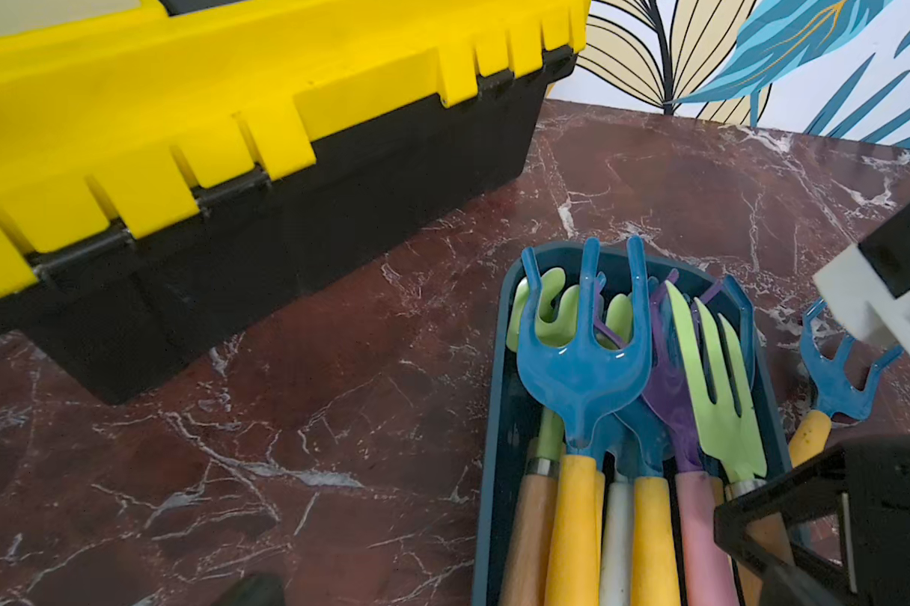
Is the yellow handle near (829, 380) right of the gripper or left of it?
=> Right, judging by the image.
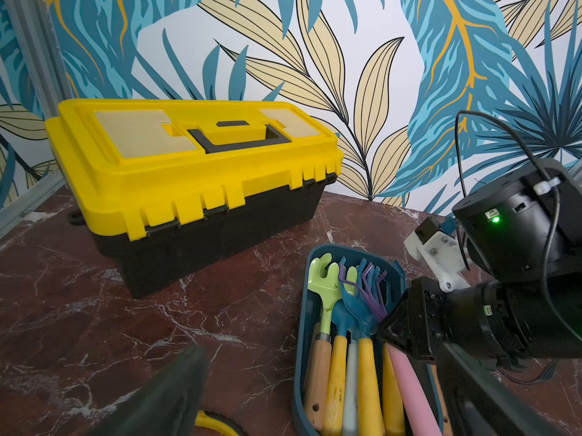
Is the closed yellow-lidded toolbox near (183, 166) right of the gripper or left of it?
=> Left, judging by the image.
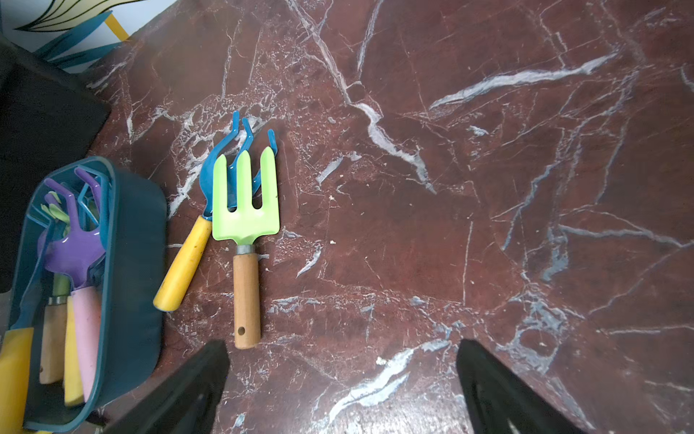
Is the spare rake near (187, 259) right of the gripper or left of it?
=> Left, judging by the image.
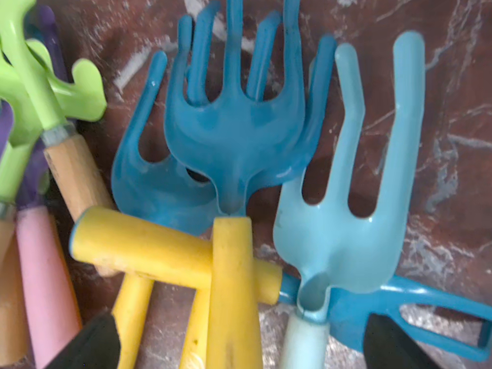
Is the pale-blue handle near (300, 362) right of the gripper or left of it?
=> Right, judging by the image.
